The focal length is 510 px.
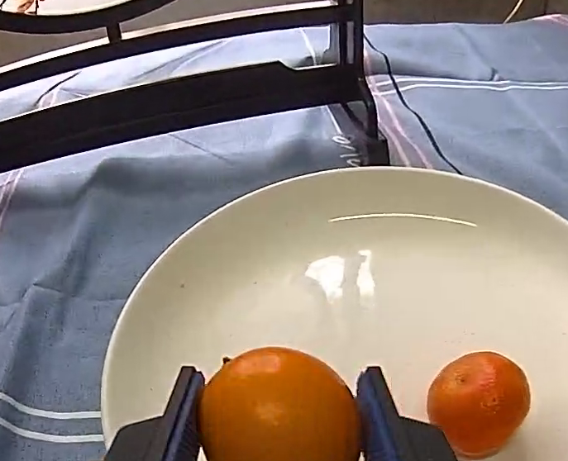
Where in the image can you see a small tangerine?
(481,404)

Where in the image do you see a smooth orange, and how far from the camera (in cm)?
(279, 425), 9.7 cm

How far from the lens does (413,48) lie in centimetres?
53.4

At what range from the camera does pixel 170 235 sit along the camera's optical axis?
12.87 inches

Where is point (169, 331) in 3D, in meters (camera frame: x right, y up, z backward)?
(-0.056, -0.049, -0.241)

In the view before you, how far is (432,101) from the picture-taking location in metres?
0.439

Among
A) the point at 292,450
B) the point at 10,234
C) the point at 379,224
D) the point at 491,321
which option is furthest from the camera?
the point at 10,234

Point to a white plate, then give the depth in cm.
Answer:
(452, 243), 28.3 cm

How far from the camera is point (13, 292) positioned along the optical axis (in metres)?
0.289

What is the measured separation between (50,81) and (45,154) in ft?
0.694

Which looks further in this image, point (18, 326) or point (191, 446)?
point (18, 326)

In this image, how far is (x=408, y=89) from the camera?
461 millimetres

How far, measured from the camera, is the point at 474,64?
1.650ft

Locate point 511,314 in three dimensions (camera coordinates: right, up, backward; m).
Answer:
(0.119, -0.043, -0.244)

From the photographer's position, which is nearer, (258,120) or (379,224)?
(379,224)

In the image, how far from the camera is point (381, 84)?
1.555 ft

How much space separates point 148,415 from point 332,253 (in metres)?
0.137

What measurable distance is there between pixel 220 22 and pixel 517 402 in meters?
0.302

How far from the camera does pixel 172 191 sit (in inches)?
14.31

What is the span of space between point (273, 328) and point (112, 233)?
0.461ft
